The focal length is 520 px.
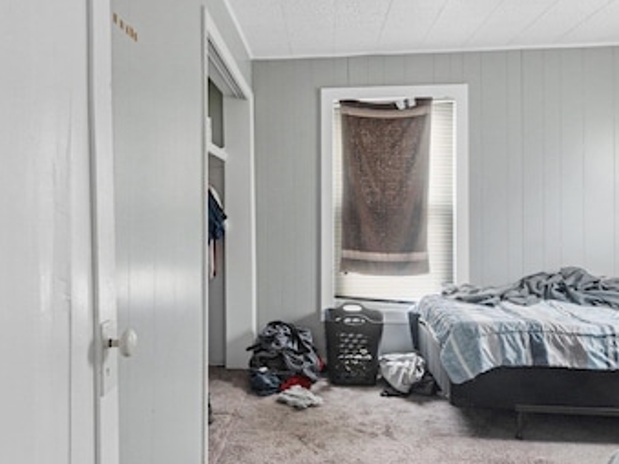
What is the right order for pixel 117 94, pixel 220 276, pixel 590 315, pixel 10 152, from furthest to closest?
pixel 220 276 → pixel 590 315 → pixel 117 94 → pixel 10 152

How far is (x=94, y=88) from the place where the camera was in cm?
88

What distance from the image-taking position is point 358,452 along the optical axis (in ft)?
9.15

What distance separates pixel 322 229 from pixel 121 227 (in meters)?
3.03

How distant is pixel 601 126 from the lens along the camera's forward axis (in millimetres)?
4330

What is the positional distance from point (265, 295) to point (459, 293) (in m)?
1.58

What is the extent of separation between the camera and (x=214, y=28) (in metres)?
2.75

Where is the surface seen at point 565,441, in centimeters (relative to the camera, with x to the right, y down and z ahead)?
(143, 118, 304)

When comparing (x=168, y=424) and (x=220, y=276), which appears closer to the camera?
(x=168, y=424)

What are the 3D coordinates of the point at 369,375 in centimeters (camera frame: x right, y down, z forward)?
(44, 108, 395)

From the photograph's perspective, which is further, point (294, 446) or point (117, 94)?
point (294, 446)

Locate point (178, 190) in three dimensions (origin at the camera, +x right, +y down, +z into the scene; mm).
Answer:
(-535, -166, 2042)

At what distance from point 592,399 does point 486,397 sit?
0.57 metres

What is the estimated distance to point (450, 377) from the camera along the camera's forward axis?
3.10 metres

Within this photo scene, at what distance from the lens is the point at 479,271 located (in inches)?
172

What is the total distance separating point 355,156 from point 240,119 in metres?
1.02

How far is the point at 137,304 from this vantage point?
1.58 metres

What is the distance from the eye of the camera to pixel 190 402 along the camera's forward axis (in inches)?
86.0

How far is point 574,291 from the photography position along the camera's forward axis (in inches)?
152

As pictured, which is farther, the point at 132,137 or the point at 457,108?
the point at 457,108

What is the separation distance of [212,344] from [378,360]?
1.38 metres

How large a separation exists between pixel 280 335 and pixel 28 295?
3.50 meters

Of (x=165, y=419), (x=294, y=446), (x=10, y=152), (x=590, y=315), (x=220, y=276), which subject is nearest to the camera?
(x=10, y=152)
